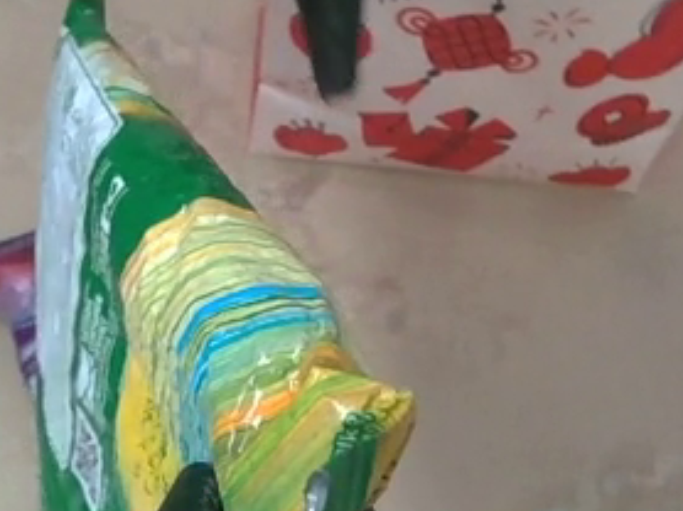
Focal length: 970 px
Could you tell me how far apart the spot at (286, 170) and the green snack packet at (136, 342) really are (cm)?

40.1 cm.

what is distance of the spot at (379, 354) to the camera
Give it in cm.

45.8 cm.

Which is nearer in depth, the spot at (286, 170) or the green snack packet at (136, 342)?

The green snack packet at (136, 342).

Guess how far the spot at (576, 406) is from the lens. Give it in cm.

46.0 cm.

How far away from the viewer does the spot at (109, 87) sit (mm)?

138 mm.

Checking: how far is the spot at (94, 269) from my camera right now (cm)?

12.7 cm.

